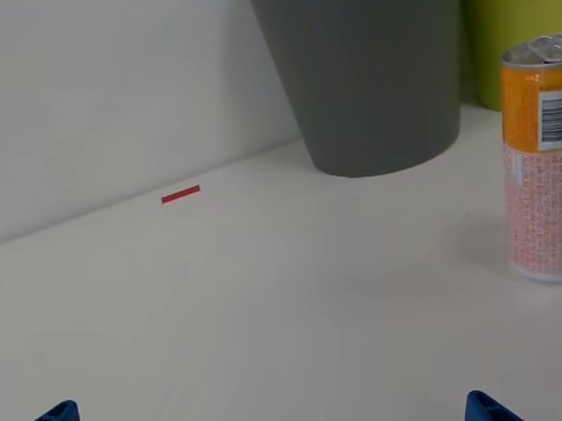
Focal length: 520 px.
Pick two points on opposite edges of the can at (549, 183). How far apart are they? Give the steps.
Physical size ≈ 13.5 cm
Edge pixels: (549, 36), (549, 280)
Size in the image = 280 - 36 = 244 px
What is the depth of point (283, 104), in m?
0.609
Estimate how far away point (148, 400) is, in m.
0.318
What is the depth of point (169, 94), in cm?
57.7
